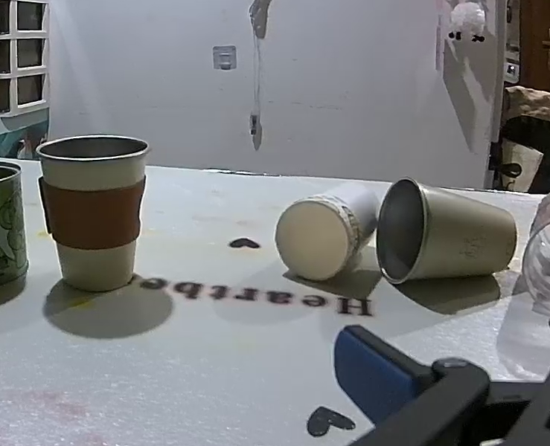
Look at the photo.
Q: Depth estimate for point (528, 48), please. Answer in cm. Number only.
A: 304.1
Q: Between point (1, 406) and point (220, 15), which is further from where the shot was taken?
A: point (220, 15)
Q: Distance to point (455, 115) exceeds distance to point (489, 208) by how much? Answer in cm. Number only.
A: 81.6
